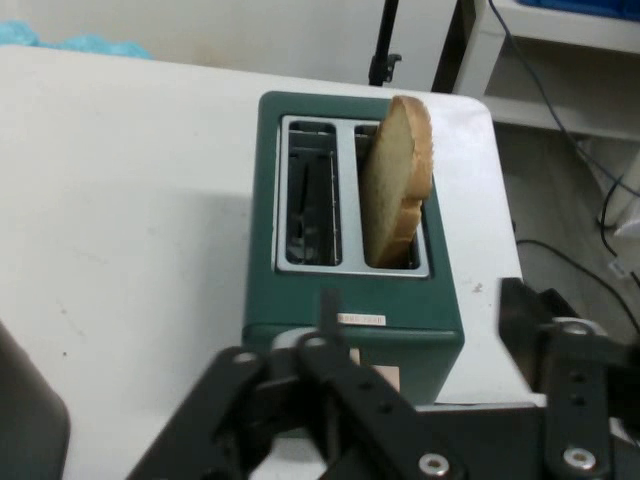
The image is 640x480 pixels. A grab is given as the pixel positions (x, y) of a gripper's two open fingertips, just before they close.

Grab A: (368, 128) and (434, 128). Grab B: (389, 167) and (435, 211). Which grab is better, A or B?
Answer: A

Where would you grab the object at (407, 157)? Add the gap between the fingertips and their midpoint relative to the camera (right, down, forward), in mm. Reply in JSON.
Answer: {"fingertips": [[378, 153], [437, 156]], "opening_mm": 38, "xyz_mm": [57, -55, 393]}

